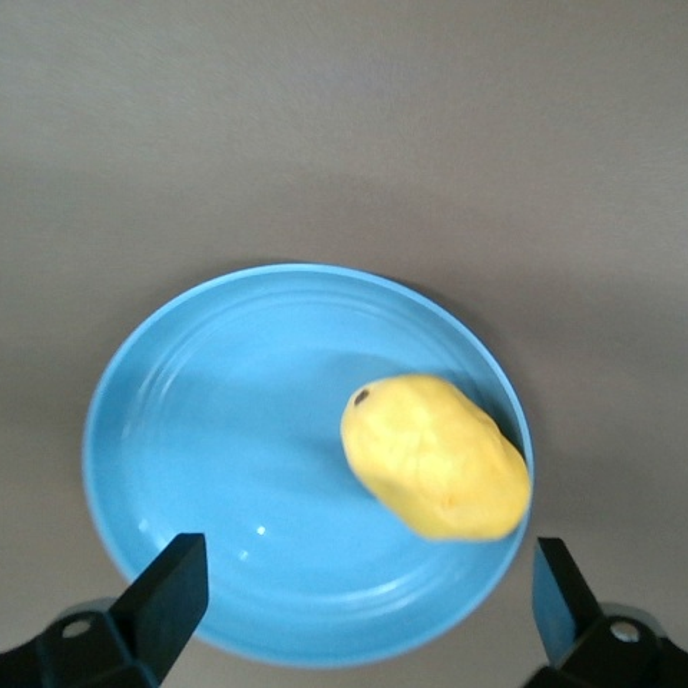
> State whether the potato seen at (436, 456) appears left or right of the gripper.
Right
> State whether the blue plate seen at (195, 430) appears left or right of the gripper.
Left
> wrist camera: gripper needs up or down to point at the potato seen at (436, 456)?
Up
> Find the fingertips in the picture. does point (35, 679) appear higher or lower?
Lower
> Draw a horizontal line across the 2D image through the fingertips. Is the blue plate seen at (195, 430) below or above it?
Above
